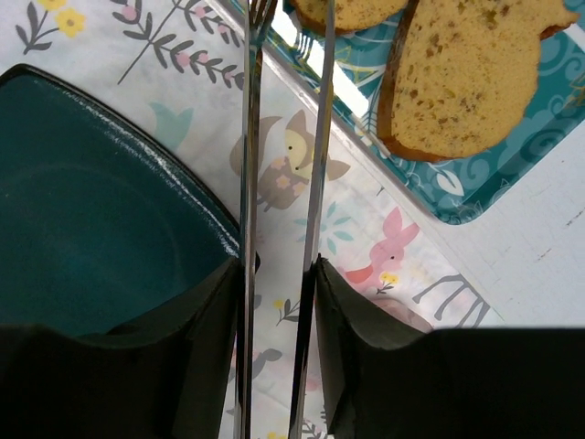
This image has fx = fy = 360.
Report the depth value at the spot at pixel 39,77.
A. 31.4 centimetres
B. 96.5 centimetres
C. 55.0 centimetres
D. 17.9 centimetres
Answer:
D
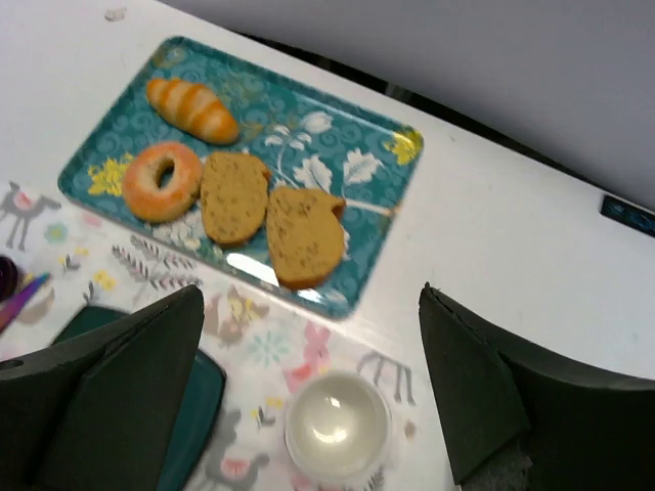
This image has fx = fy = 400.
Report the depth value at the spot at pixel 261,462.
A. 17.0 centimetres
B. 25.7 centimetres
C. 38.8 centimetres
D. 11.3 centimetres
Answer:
C
